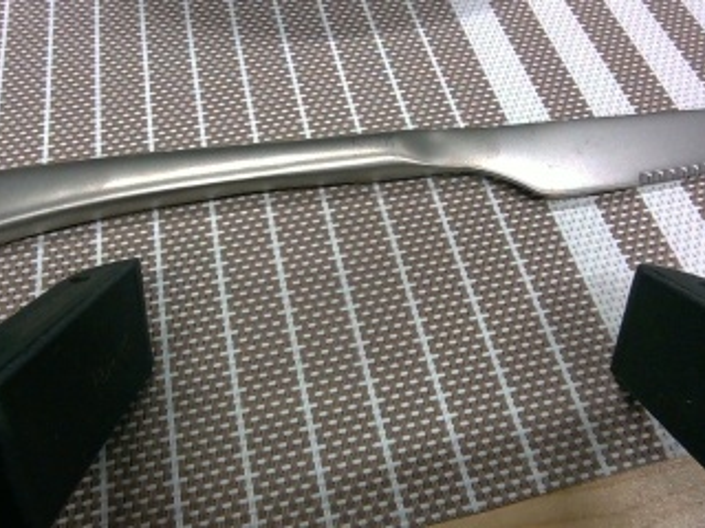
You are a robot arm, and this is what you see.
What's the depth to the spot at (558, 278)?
Depth: 10.4 cm.
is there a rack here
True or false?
false
